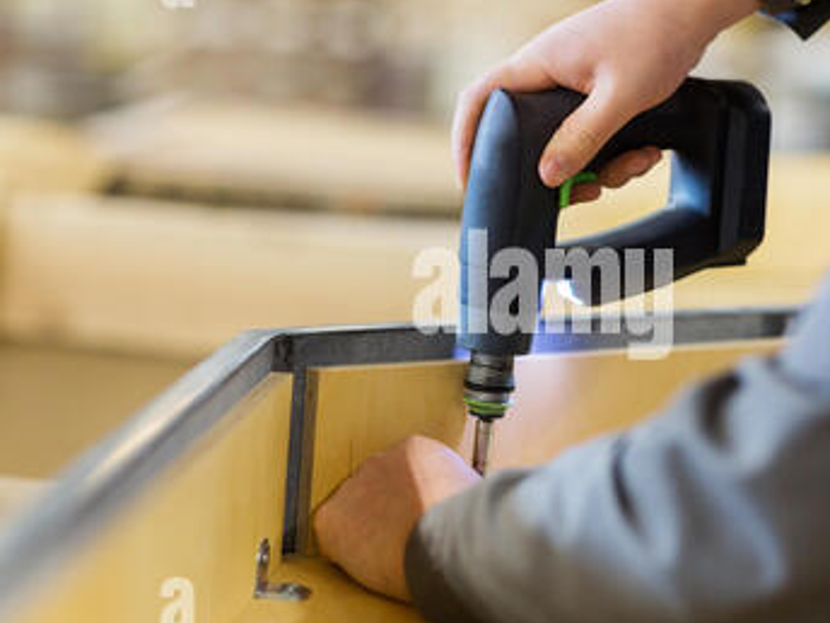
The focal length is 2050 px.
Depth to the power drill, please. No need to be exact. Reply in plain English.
108 centimetres from the camera.

